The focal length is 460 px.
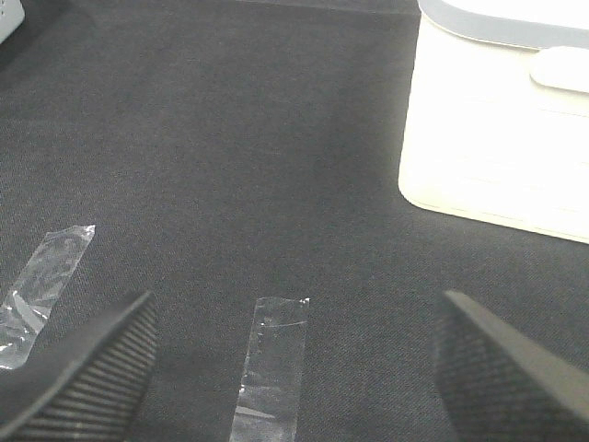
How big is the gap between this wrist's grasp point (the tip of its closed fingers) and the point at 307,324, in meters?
0.262

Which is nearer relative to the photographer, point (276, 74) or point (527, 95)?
point (527, 95)

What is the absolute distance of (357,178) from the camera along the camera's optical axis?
0.480 meters

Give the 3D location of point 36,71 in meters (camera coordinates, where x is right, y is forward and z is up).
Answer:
(-0.330, 0.594, 0.171)

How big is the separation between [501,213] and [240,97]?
12.69 inches

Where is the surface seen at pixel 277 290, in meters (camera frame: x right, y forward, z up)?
(-0.015, 0.393, -0.073)

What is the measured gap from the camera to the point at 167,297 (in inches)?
15.29

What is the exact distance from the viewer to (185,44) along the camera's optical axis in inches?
25.09

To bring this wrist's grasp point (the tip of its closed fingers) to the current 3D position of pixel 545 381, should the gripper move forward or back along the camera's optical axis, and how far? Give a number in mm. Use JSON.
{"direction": "back", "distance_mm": 43}

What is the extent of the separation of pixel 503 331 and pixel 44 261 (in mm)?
411

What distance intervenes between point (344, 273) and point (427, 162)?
0.403 feet

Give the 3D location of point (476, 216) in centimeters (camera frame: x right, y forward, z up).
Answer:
(17.3, 44.1, -1.1)

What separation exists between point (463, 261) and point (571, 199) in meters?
0.101

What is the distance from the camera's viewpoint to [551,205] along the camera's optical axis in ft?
1.318

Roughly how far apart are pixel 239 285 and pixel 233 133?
198mm

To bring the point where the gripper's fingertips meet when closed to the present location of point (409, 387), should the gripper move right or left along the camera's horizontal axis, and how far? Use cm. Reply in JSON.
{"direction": "right", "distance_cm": 8.5}

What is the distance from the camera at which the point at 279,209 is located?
0.451 m

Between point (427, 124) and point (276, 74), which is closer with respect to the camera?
point (427, 124)

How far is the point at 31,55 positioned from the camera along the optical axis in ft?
2.022

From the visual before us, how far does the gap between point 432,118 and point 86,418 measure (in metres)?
0.341

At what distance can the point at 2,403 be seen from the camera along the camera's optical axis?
6.9 cm

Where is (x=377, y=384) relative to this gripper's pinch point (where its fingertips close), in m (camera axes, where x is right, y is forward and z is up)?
(0.062, 0.224, -0.102)

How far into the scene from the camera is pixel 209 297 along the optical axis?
388 millimetres

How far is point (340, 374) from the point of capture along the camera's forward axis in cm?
34.9
